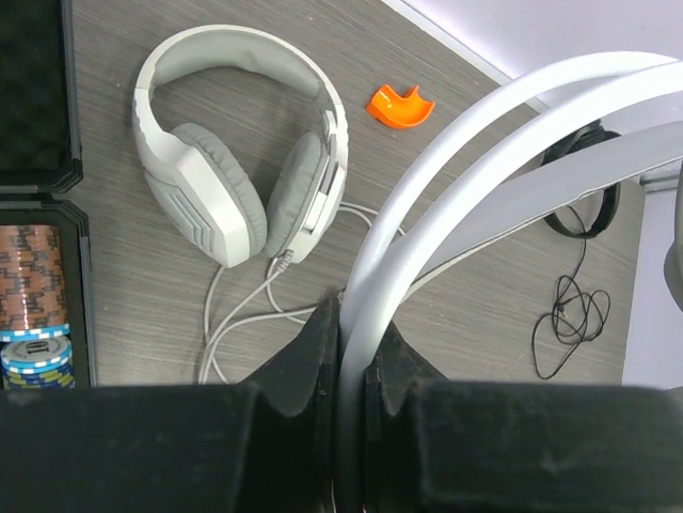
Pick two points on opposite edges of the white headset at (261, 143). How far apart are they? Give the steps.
True size ≈ 17.3 cm
Edge pixels: (138, 151), (346, 138)
Size in pixels = √((346 - 138)² + (151 - 138)²) = 208 px
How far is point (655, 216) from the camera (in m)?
0.827
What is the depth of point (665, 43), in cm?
53.7
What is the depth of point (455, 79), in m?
0.592
